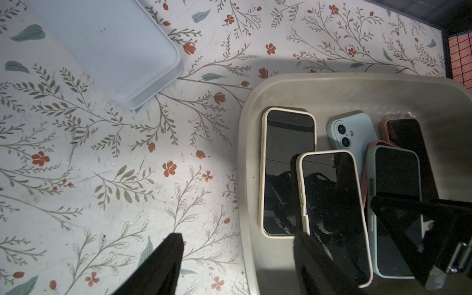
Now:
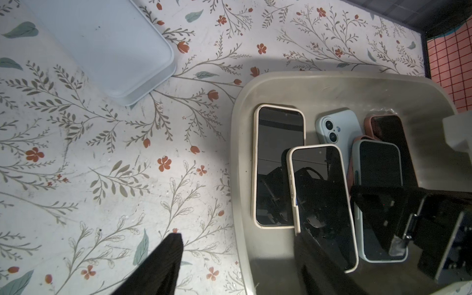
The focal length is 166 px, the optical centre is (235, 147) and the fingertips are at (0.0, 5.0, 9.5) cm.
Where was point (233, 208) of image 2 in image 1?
[240, 215]
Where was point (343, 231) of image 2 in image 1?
[355, 239]
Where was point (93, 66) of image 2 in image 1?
[98, 69]
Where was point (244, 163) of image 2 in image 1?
[252, 168]
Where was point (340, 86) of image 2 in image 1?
[354, 88]
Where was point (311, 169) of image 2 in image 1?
[321, 175]
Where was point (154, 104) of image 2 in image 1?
[160, 108]
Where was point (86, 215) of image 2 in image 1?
[90, 220]
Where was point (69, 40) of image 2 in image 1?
[75, 43]
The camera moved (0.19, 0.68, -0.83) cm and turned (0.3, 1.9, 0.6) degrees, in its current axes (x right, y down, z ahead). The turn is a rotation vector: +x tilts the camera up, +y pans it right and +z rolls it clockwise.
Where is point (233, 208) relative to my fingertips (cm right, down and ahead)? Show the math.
Match in image 1: (240, 215)
Lens distortion: small
Corrected for the turn = (240, 215) rotated by (-0.3, -1.9, -0.6) degrees = (235, 216)
Disparity in y = 216 - 208 = 8 px, too small to triangulate
Depth ≈ 14.7 cm
Right of the camera ≈ -0.2 cm
Down from the camera ≈ 5.1 cm
From the fingertips = (right, down, depth) - fingertips = (-0.2, 5.1, 14.7) - (0.0, 5.0, 9.5) = (-0.2, 0.1, 5.2) cm
Between the fingers? no
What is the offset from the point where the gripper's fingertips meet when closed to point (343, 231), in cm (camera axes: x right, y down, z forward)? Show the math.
Match in image 1: (355, 239)
Lens distortion: small, but non-square pixels can throw off triangulation
Depth ≈ 20.8 cm
Right of the camera ≈ 13.6 cm
Down from the camera ≈ 9.9 cm
From the fingertips = (right, down, depth) - fingertips = (13.6, 9.9, 20.8) - (0.0, 5.0, 9.5) = (13.6, 4.9, 11.3) cm
Between the fingers? no
